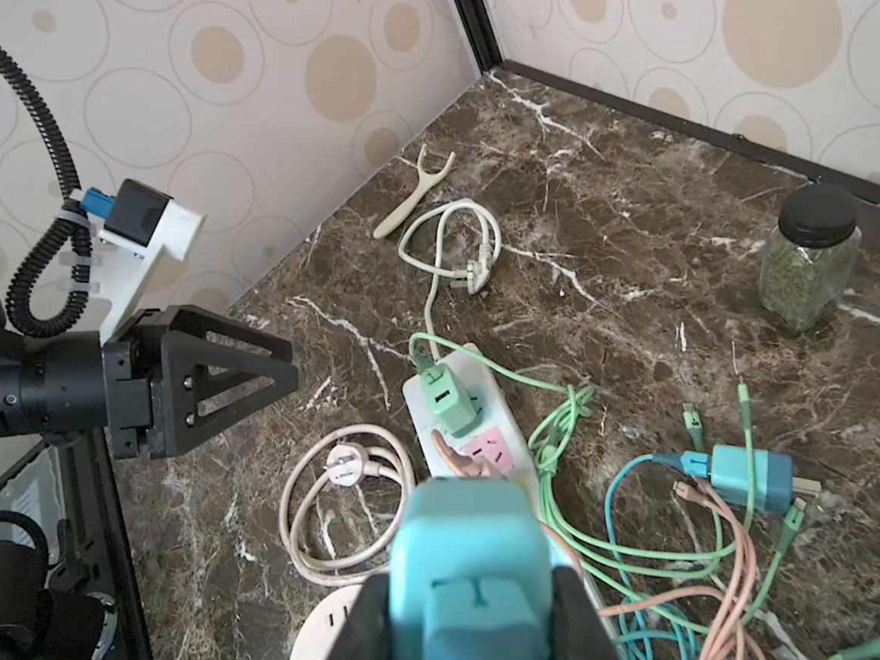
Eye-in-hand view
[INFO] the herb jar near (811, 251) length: 10.7 centimeters
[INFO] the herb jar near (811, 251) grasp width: 5.8 centimeters
